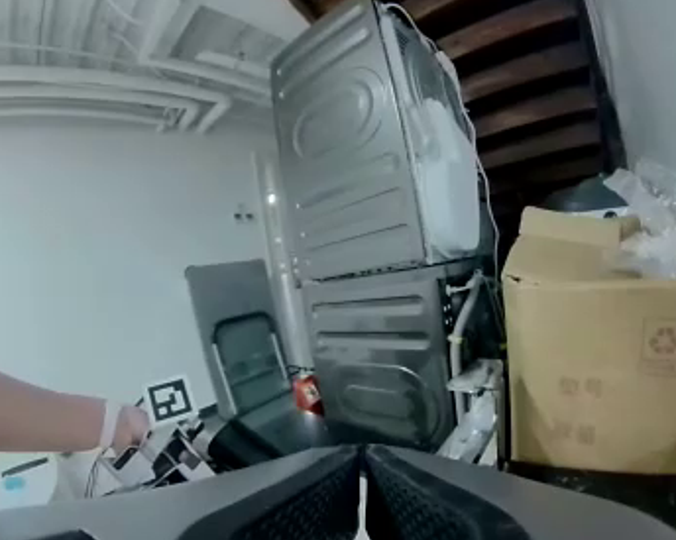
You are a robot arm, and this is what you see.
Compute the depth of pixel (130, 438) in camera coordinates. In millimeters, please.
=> Roughly 330 millimeters.
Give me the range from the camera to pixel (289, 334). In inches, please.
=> 103 inches.
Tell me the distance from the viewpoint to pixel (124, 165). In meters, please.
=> Looks like 2.01 meters.
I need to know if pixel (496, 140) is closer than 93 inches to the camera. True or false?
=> True
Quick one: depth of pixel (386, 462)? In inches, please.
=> Around 3 inches.
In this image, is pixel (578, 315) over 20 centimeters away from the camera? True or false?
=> True
